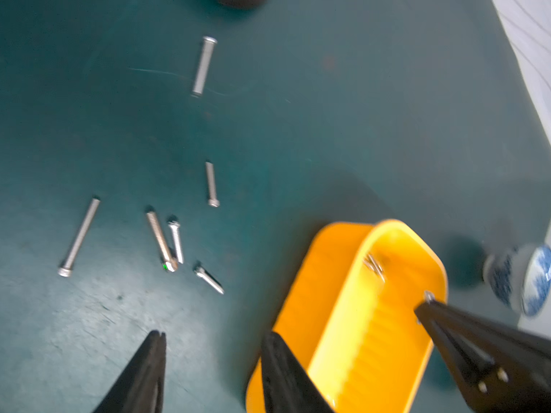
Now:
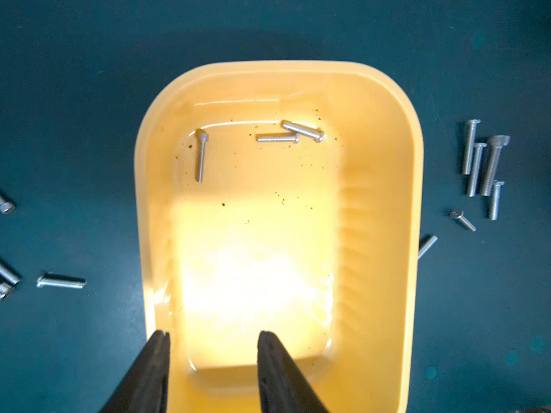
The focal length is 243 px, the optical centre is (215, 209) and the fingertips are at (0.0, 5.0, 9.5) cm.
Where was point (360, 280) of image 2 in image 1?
[369, 372]
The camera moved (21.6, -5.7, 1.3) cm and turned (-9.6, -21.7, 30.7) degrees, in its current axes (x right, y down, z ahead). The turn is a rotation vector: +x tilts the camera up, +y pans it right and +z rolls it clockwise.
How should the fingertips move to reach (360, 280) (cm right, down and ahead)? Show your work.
In image 1: (369, 372)
Lens distortion: small
With the camera's turn undone = (369, 372) rotated by (9.6, 21.7, -30.7) degrees = (615, 216)
Parallax in x = 615 - 360 = 255 px
Pixels from centre = 615 - 215 = 400 px
Depth = (focal length * move right - pixels from centre * move ahead) / parallax = (243 * 21.6 - 400 * 1.3) / 255 = (5248.8 - 520) / 255 = 4728.8 / 255 = 18.5 cm
Right of the camera ~ 11.1 cm
Down from the camera ~ 5.1 cm
From the fingertips = (right, down, depth) - fingertips = (11.1, 5.1, 18.5) - (0.0, 5.0, 9.5) = (11.1, 0.1, 9.0) cm
Would closing now pinch that exact spot? no
